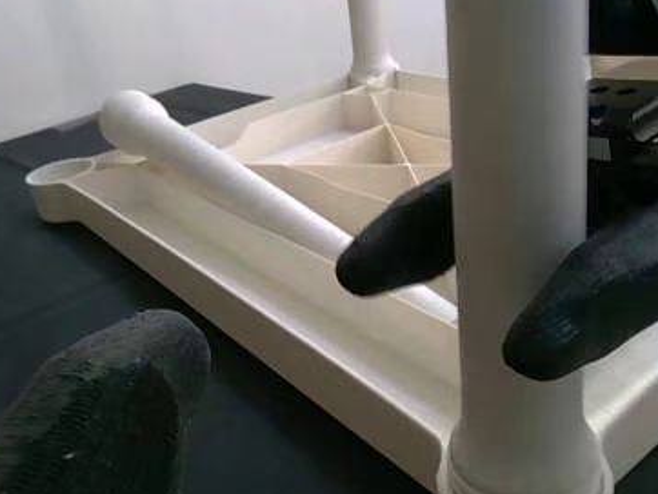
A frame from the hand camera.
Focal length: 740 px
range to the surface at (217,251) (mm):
439
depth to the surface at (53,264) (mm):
478
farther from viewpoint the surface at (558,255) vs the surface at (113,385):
surface at (558,255)
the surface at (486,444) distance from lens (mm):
205
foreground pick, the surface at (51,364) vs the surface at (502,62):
surface at (51,364)
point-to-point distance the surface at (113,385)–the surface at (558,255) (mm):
125
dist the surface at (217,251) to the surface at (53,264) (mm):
114
